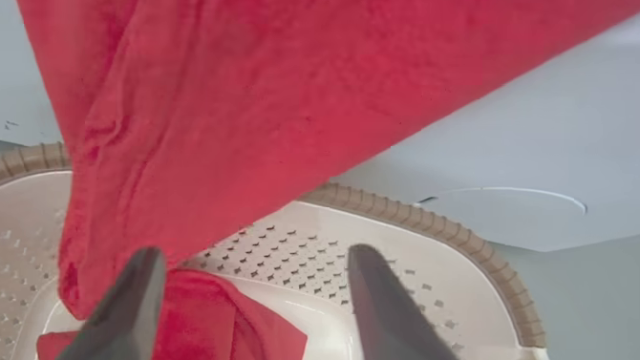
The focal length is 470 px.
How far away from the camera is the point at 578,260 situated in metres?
0.482

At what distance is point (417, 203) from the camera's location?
1.027 feet

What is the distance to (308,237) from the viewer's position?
0.259m

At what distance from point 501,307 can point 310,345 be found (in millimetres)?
153

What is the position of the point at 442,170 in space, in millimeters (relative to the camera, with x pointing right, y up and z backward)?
(66, 4, -267)

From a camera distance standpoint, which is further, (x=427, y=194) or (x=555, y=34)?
(x=427, y=194)

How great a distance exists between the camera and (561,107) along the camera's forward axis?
0.662ft

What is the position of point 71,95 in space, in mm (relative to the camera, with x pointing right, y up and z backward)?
(-78, 27, -144)

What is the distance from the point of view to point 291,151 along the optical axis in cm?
17.5

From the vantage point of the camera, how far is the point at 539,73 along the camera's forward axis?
0.183 metres

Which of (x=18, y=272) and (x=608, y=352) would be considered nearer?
(x=18, y=272)

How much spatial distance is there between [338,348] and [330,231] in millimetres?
144

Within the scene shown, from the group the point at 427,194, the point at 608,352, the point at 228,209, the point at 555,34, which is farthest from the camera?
the point at 608,352

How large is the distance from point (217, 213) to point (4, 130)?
0.586 ft

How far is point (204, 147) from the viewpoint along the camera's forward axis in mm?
163

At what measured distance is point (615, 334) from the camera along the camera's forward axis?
46.8 centimetres

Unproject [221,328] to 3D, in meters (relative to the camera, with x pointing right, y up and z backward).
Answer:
(-0.064, -0.096, -0.292)

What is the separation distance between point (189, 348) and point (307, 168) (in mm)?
158

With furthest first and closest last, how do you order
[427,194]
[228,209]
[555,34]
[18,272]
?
[427,194] > [18,272] > [228,209] > [555,34]

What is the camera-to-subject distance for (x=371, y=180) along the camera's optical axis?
28.7 cm

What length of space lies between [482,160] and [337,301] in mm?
146

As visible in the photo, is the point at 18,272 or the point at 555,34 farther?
the point at 18,272

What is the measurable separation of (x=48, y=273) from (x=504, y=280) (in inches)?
10.32
